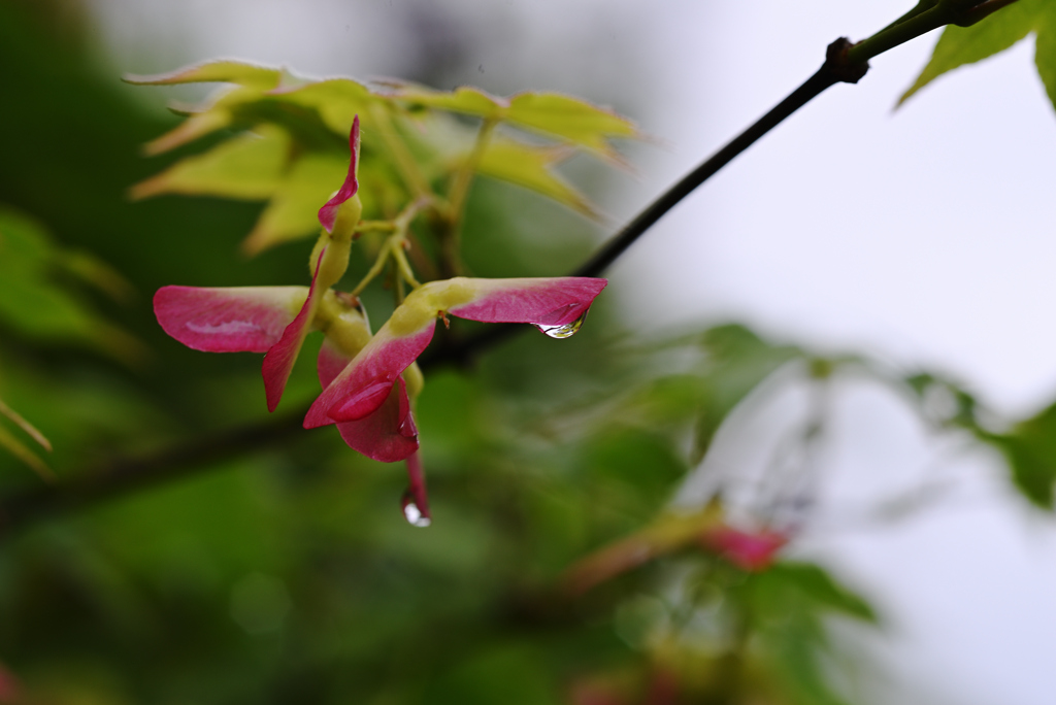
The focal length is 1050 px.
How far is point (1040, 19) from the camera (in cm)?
10.9
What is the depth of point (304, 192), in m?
0.158
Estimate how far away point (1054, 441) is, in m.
0.187
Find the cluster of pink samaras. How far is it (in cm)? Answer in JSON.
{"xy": [351, 339], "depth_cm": 9.6}
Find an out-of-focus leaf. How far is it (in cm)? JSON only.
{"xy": [533, 114], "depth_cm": 12.9}
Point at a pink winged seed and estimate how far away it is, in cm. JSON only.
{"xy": [409, 346], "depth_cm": 9.0}
